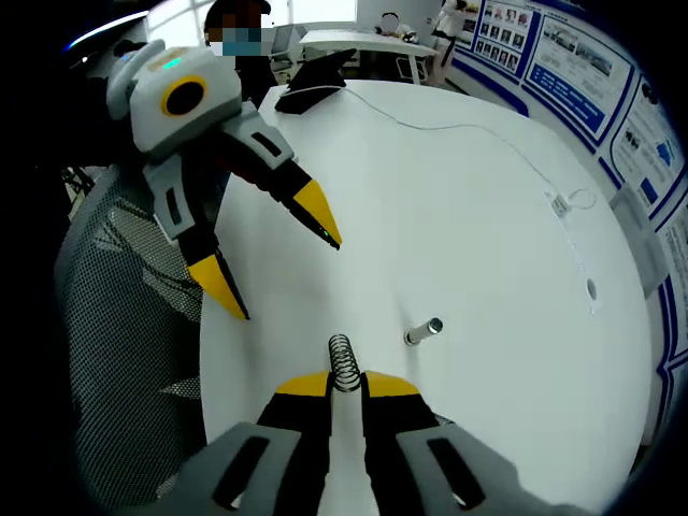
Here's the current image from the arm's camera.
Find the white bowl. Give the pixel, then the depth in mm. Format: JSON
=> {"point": null, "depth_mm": null}
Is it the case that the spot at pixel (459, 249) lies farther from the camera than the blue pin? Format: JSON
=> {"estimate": null}
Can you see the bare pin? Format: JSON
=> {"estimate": true}
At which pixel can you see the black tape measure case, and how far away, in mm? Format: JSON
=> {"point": null, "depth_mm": null}
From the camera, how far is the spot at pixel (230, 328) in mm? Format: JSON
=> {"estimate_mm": 199}
